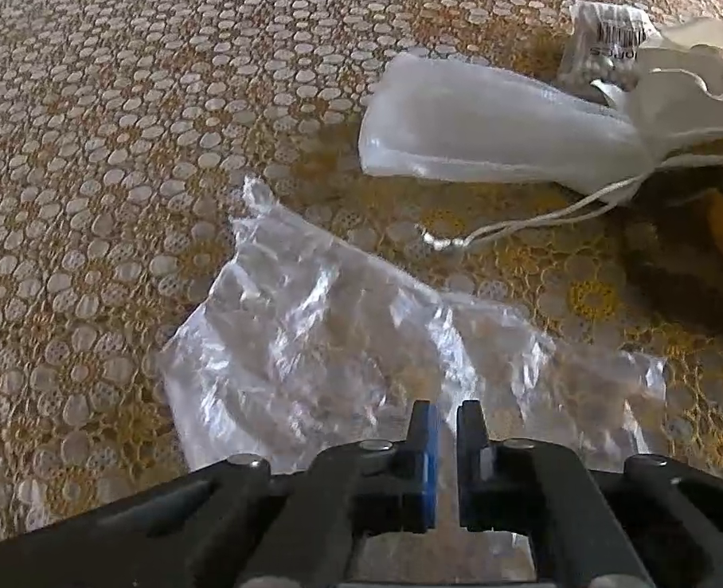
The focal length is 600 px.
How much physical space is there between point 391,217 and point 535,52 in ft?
0.52

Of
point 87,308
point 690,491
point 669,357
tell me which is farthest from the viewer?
point 87,308

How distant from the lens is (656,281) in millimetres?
211

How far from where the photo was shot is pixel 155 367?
0.20 m

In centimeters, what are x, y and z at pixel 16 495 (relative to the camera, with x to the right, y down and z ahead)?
(-12.2, 6.9, 17.3)

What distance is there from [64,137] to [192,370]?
0.17 metres

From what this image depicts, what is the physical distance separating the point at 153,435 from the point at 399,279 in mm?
103

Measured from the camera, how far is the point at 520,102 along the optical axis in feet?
0.79

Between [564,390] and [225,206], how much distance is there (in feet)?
0.51

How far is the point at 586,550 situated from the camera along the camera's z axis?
65 mm

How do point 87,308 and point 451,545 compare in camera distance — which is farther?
point 87,308

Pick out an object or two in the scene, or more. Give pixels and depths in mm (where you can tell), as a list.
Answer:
- crumpled clear plastic bag [332, 348]
- white drawstring pouch [499, 133]: 239 mm
- table [133, 61]: 325 mm
- small bead packet [603, 45]: 286 mm

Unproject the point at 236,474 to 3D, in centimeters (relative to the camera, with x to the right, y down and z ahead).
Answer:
(-2.1, 2.9, 9.3)

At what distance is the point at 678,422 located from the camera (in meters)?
0.18

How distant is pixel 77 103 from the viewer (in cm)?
30.3

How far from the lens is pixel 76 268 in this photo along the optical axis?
0.23 meters

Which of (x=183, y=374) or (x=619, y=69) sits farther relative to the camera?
(x=619, y=69)

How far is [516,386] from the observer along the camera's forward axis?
189 millimetres
